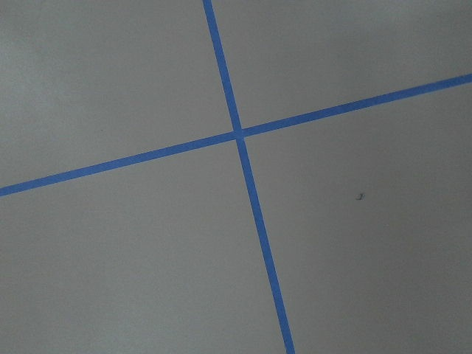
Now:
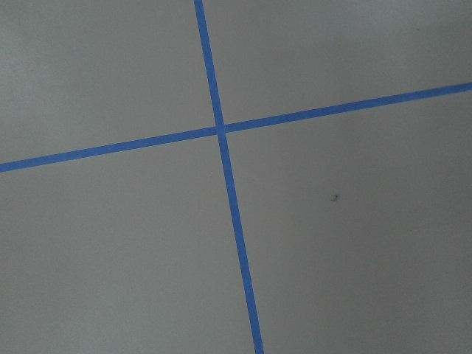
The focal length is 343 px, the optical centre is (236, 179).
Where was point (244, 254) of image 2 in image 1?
[270, 258]
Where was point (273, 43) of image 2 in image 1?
[286, 42]
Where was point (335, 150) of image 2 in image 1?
[356, 147]
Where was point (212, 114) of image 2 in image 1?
[229, 119]
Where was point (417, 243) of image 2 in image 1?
[446, 237]
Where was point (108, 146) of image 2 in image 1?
[128, 158]
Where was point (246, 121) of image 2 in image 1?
[264, 124]
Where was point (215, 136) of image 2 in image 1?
[233, 141]
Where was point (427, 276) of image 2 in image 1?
[458, 270]
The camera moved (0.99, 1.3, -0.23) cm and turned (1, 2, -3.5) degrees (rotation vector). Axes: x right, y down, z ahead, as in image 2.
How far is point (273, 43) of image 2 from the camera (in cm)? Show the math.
Same point in image 1: (286, 42)
Lens distortion: small
Corrected for the turn = (286, 42) rotated by (-1, -2, 3.5) degrees = (282, 52)
Shift in x = 282 - 273 = 9 px, too small to triangulate
Depth by eye ~ 41.6 cm
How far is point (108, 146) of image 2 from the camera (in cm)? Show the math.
Same point in image 1: (128, 158)
Lens distortion: small
Corrected for the turn = (128, 158) rotated by (-1, -2, 3.5) degrees = (116, 157)
Shift in y = 157 - 146 = 11 px
Pixels from centre = 157 - 179 = -22 px
Depth = (focal length * move down - pixels from centre * move ahead) / shift = (343 * 1.3 - (-22) * (-0.23)) / 11 = (445.9 - 5.06) / 11 = 440.84 / 11 = 40.1 cm
